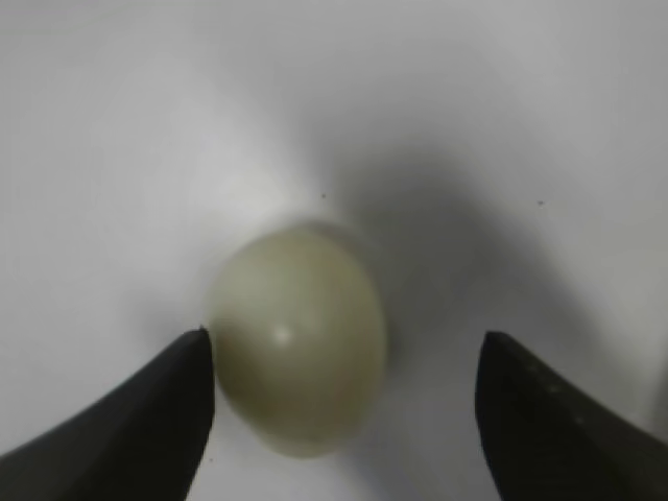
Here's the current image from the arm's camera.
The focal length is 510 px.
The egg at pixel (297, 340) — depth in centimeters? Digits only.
12.5

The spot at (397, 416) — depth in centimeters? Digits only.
17.0

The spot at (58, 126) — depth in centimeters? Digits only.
15.1

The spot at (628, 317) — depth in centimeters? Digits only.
17.2

